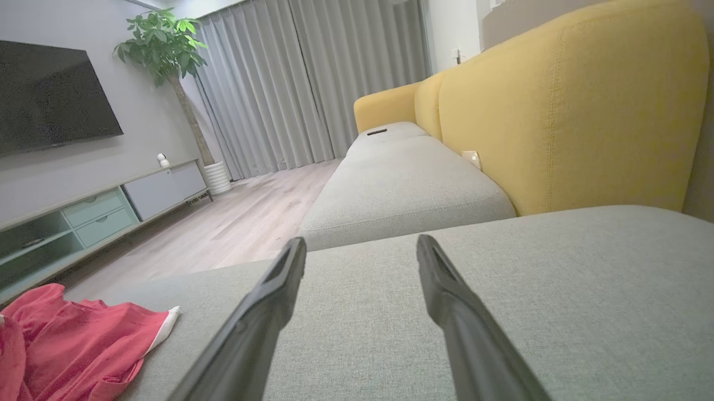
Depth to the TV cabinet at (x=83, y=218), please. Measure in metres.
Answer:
In this image, the depth of the TV cabinet at (x=83, y=218) is roughly 1.762 metres.
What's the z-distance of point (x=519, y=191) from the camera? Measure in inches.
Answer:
The estimated depth of point (x=519, y=191) from the camera is 25.3 inches.
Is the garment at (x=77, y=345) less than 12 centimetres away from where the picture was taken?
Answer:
No
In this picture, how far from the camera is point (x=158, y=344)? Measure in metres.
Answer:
In this image, the depth of point (x=158, y=344) is roughly 0.341 metres.
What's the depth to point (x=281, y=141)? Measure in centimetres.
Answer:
In camera coordinates, point (x=281, y=141) has a depth of 380.8 centimetres.
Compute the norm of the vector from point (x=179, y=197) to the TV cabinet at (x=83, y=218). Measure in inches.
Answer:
From point (x=179, y=197) to the TV cabinet at (x=83, y=218) it is 33.6 inches.
